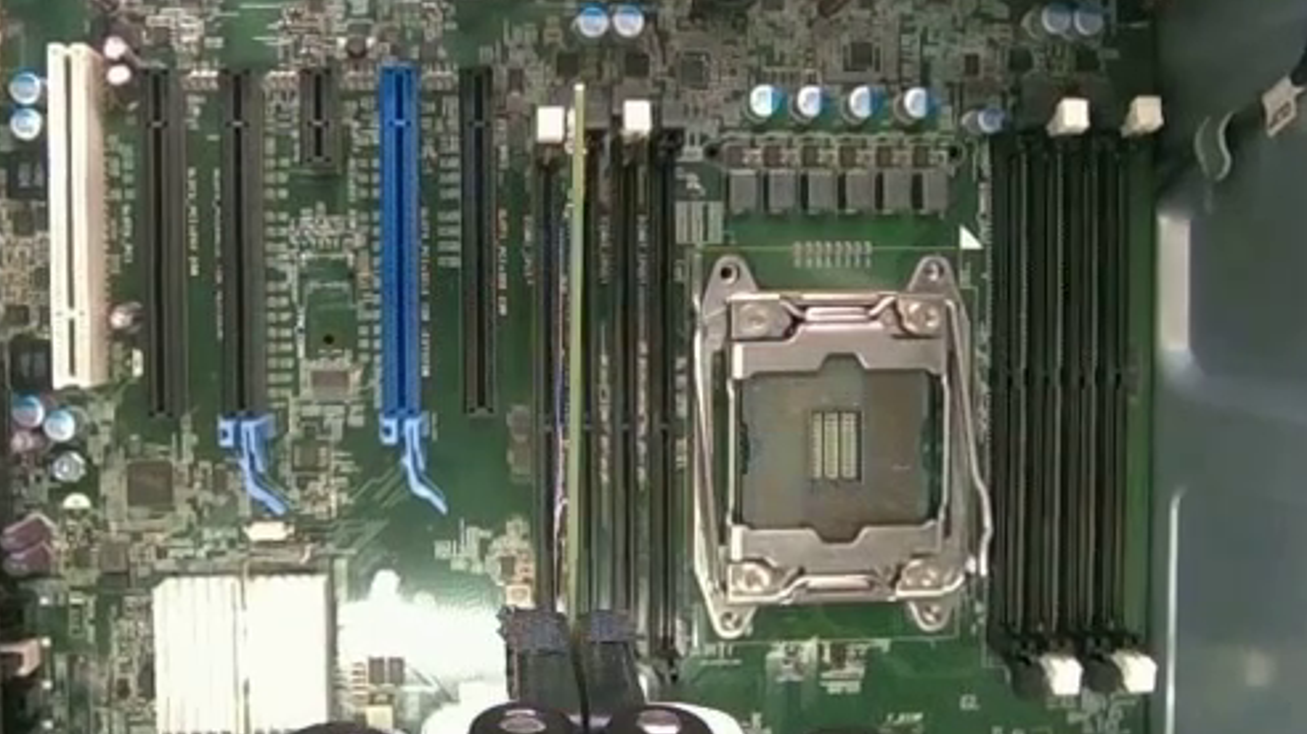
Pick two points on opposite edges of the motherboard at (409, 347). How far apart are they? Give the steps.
Real size: about 30.8 cm
Opposite edges: (0, 352), (1148, 340)
Apparent size = sqrt((1148 - 0)^2 + (352 - 340)^2) = 1148 px
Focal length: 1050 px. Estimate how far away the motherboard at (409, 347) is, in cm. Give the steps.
Distance from the camera = focal length * real size / apparent size = 1050 * 30.8 / 1148 = 28.2 cm
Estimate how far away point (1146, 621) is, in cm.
29.1
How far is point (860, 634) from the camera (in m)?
0.285
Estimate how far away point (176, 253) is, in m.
0.271
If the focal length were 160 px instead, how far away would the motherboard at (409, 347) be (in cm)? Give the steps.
Distance from the camera = focal length * real size / apparent size = 160 * 30.8 / 1148 = 4.3 cm
